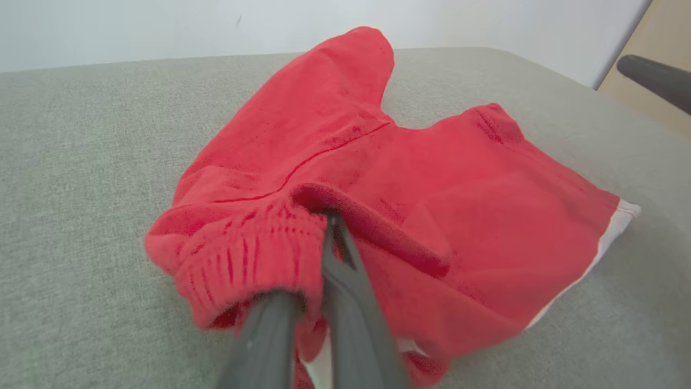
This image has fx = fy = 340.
Q: Compute the depth of the surface at <532, 26> in camera coordinates. (Unit: cm)
A: 91.5 cm.
Q: distance the surface at <595, 350> and the surface at <548, 297>
(Unit: cm)
A: 3.5 cm.
Q: Estimate depth: the surface at <502, 66>. (Unit: cm)
A: 50.8 cm.
Q: Of the surface at <595, 350> and the surface at <17, 334>, which sits deeper in the scene?
A: The surface at <595, 350>.
Q: Say how much deeper the surface at <205, 0> sits than the surface at <507, 379>. (Unit: cm)
A: 33.9 cm.
Q: Along the viewing direction, how far away is the surface at <548, 297> in cm?
A: 21.0 cm.
Q: how far away is the surface at <532, 26> from the surface at <205, 0>
(Unit: cm)
A: 80.5 cm.
